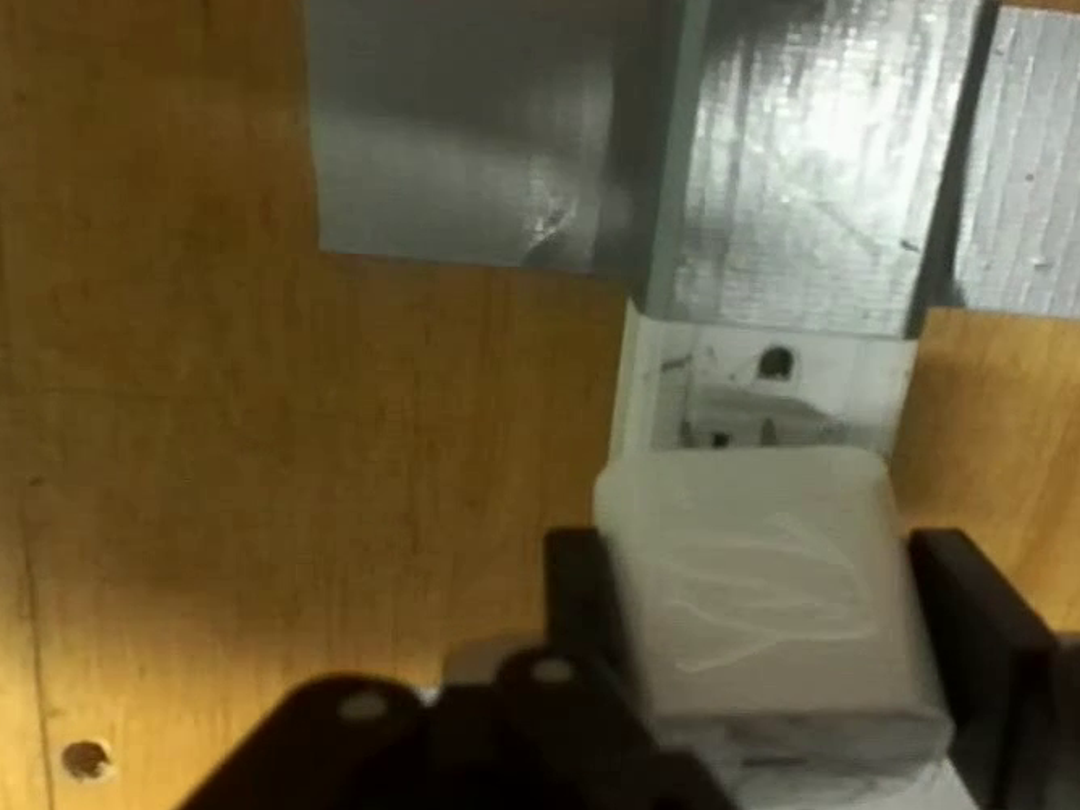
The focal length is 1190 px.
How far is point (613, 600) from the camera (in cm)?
15.6
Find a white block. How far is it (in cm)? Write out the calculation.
Pixel: (752, 532)
Edge pixels: (730, 450), (820, 804)
Apparent size = √((820 - 730)² + (804 - 450)²) = 365 px
True size ≈ 5.1 cm
Distance = focal length × true size / apparent size = 1190 × 5.1 / 365 = 16.6 cm
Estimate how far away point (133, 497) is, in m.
0.22
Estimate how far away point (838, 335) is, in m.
0.18
